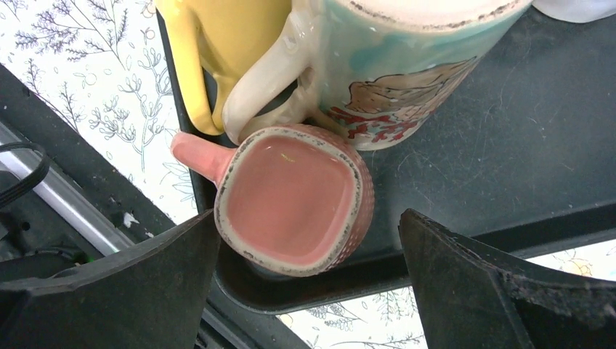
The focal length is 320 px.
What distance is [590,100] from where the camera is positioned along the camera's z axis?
0.679 ft

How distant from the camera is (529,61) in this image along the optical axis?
0.692 ft

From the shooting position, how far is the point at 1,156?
0.226 m

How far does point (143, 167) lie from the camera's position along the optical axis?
223mm

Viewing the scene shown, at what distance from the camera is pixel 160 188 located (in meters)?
0.222

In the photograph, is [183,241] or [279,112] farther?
[279,112]

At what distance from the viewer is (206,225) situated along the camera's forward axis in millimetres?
130

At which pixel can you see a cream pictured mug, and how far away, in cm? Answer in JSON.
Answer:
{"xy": [393, 65], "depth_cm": 9.4}

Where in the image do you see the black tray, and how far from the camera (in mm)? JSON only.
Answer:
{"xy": [509, 145], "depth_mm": 209}

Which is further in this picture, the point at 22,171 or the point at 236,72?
the point at 22,171

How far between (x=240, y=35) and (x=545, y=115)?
0.660 ft

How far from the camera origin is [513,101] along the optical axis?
210mm

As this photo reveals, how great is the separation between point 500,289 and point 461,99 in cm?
17.3

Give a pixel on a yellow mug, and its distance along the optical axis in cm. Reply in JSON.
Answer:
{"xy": [218, 43], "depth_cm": 15.4}

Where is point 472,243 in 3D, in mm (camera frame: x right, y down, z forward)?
(51, 20, 98)

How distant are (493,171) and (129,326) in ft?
0.710

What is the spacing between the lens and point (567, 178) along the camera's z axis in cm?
20.5

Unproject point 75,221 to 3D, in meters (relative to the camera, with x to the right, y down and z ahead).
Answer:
(-0.169, 0.031, 0.223)

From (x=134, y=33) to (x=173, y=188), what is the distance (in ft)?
0.390

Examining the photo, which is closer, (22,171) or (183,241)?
(183,241)

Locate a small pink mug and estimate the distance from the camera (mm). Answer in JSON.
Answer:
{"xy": [290, 201], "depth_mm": 113}
